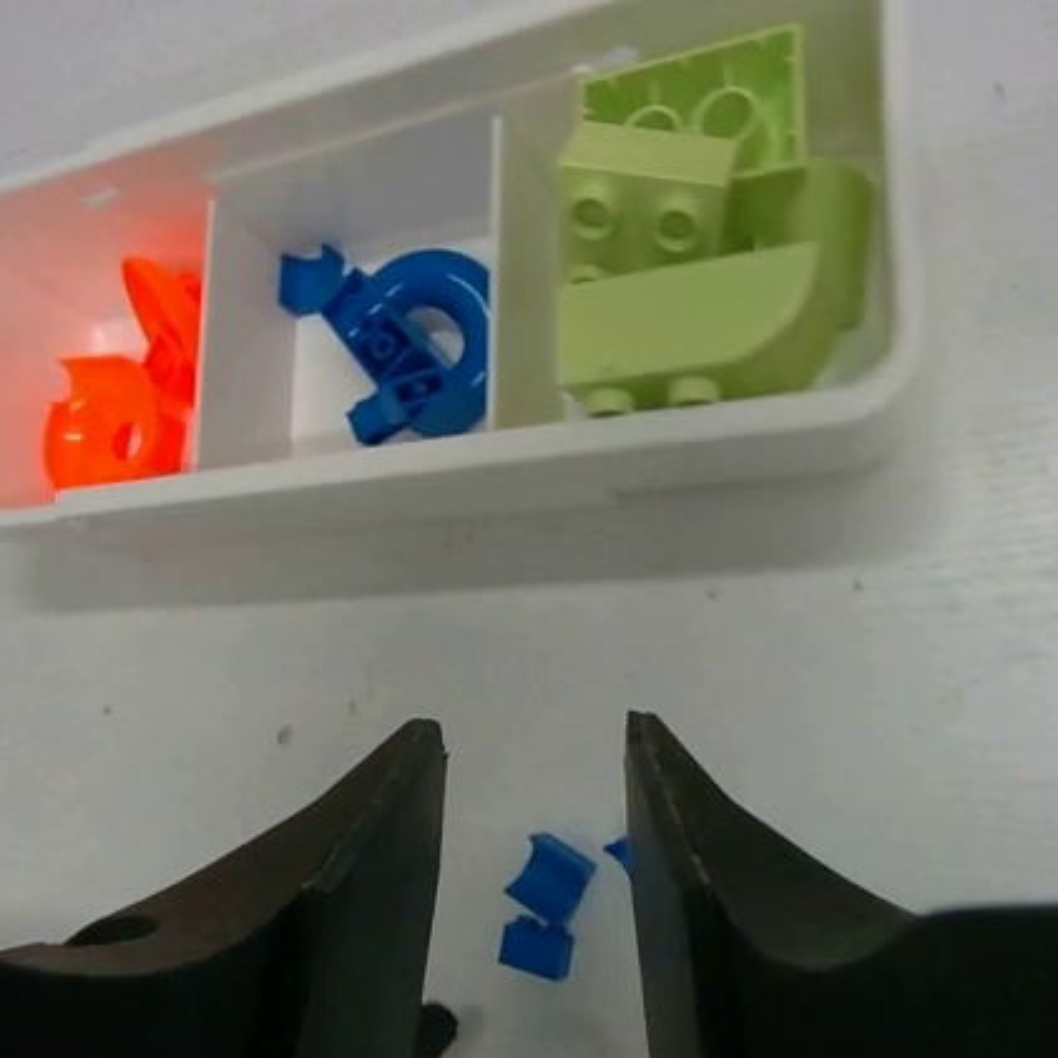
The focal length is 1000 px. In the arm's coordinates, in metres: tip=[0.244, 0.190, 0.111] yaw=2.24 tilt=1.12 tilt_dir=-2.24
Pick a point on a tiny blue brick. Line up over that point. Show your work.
Tiny blue brick: pixel (539, 948)
Spot straight below the gripper: (714, 761)
Error right in the picture ≈ -0.043 m
Error up in the picture ≈ -0.044 m
Picture right, in the arm's axes = (cos(yaw), sin(yaw)) = (cos(2.24), sin(2.24)) = (-0.620, 0.784)
Picture up, in the arm's axes = (-sin(yaw), cos(yaw)) = (-0.784, -0.620)
Move = error right × picture right + error up × picture up = -0.043 × (-0.620, 0.784) + (-0.044) × (-0.784, -0.620) = (0.061, -0.006) m
New position = tip + move = (0.244, 0.190) + (0.061, -0.006) = (0.305, 0.184) m
Length of the move = √(0.061² + (-0.006)²) = 0.061 m
Lined up before moving (within 0.02 m)? 0.061 ≥ 0.02, so no
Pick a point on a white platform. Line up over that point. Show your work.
White platform: pixel (1046, 659)
Spot straight below the gripper: (714, 761)
Error right in the picture ≈ 0.072 m
Error up in the picture ≈ 0.018 m
Picture right, in the arm's axes = (cos(yaw), sin(yaw)) = (cos(2.24), sin(2.24)) = (-0.620, 0.784)
Picture up, in the arm's axes = (-sin(yaw), cos(yaw)) = (-0.784, -0.620)
Move = error right × picture right + error up × picture up = 0.072 × (-0.620, 0.784) + 0.018 × (-0.784, -0.620) = (-0.059, 0.045) m
New position = tip + move = (0.244, 0.190) + (-0.059, 0.045) = (0.185, 0.235) m
Length of the move = √((-0.059)² + 0.045²) = 0.074 m
Lined up before moving (within 0.02 m)? 0.074 ≥ 0.02, so no
